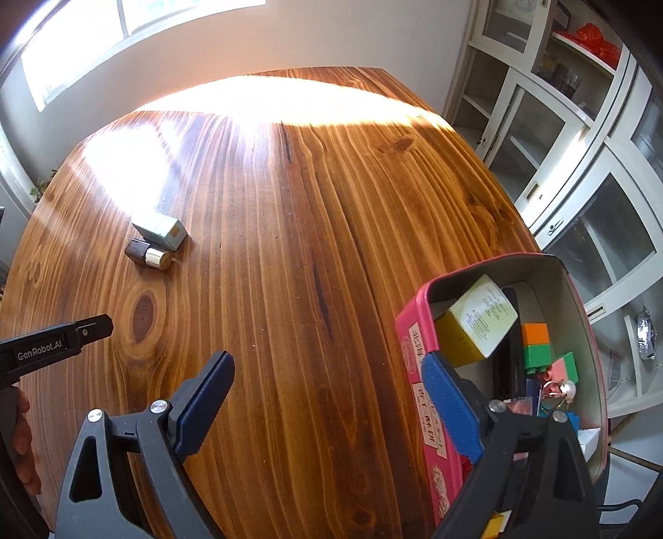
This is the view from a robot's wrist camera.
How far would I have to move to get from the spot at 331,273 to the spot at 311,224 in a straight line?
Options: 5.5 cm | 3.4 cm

5.5 cm

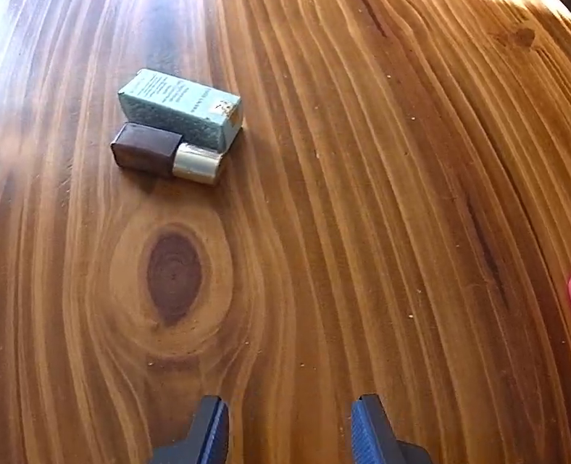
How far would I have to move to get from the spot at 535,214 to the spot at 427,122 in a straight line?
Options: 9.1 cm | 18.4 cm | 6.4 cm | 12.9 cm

9.1 cm

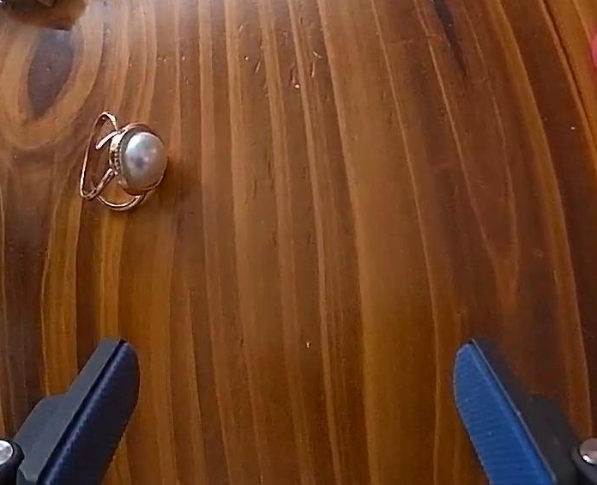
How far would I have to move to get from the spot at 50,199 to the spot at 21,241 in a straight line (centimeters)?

2.2 cm

